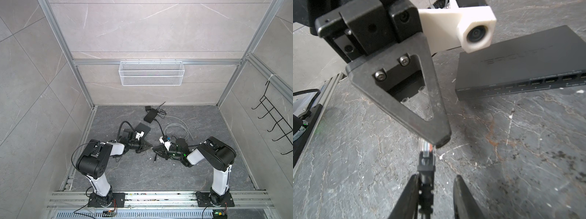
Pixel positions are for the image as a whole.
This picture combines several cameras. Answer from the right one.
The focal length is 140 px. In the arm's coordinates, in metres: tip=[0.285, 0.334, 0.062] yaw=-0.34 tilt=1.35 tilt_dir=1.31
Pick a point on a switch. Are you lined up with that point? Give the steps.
Switch: pixel (530, 62)
Spot straight below the gripper: (434, 181)
Gap right in the image ≈ 0.123 m
Gap up in the image ≈ 0.126 m
Image right, in the arm's axes = (cos(yaw), sin(yaw)) = (cos(-0.34), sin(-0.34)) = (0.943, -0.333)
Image up, in the arm's axes = (-sin(yaw), cos(yaw)) = (0.333, 0.943)
Move = gap right * image right + gap up * image up = 0.123 * (0.943, -0.333) + 0.126 * (0.333, 0.943) = (0.158, 0.078) m
New position = tip + move = (0.285, 0.334) + (0.158, 0.078) = (0.443, 0.412) m
Length of the move = sqrt(0.158^2 + 0.078^2) = 0.176 m
Lined up (within 0.02 m)? 0.176 >= 0.02, so no
